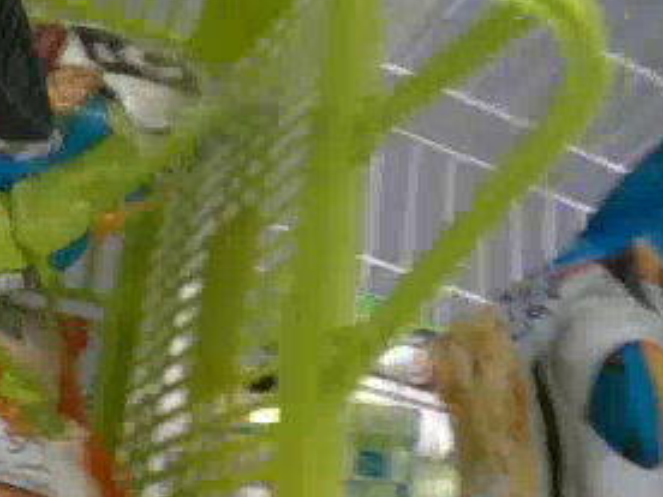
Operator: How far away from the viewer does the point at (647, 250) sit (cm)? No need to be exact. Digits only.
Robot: 41
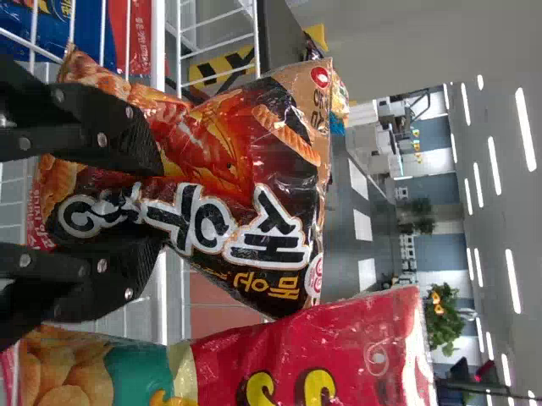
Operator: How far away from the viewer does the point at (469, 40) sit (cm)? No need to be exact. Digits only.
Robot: 160
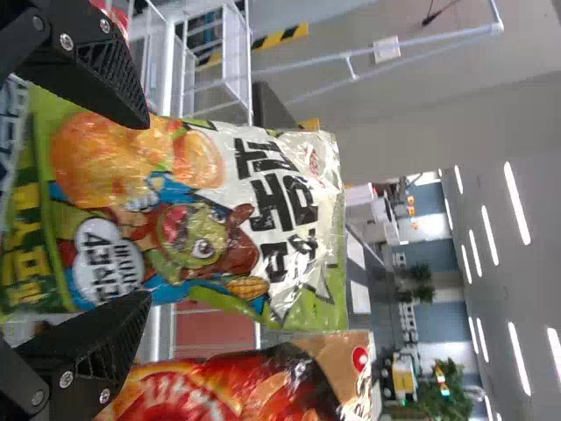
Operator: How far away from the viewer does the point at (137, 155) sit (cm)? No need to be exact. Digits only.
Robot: 20
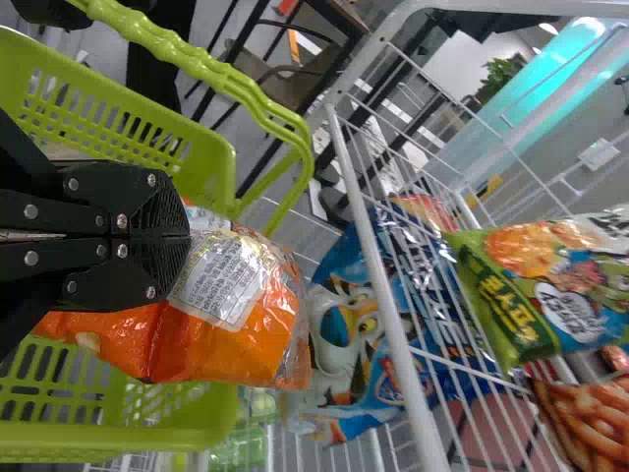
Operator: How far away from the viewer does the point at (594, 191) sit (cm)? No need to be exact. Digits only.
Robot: 160
